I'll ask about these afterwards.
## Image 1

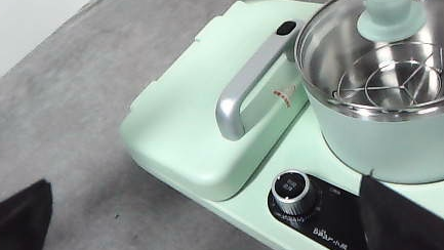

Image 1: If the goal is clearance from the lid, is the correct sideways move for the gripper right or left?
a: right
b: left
b
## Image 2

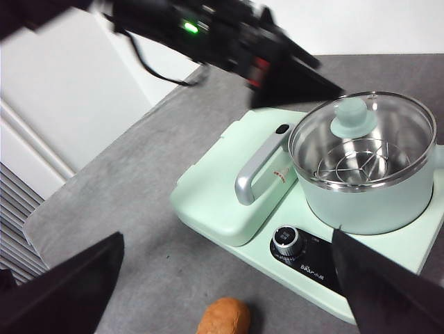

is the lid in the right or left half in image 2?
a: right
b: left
a
